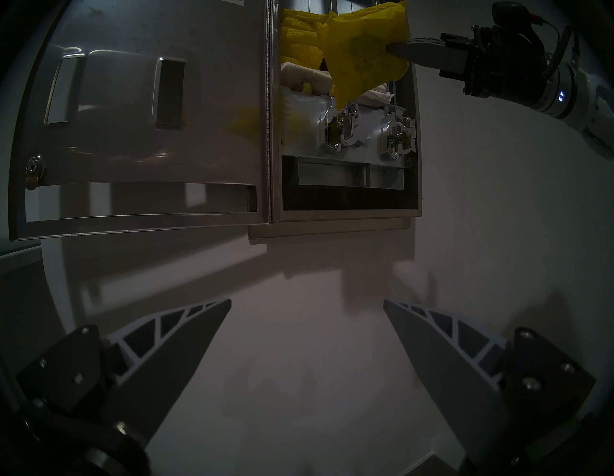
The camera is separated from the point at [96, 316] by 26 centimeters.
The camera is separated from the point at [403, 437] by 56 centimeters.
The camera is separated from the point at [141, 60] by 21 centimeters.
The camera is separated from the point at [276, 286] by 37 centimeters.
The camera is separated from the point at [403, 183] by 42 centimeters.
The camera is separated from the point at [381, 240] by 46 centimeters.
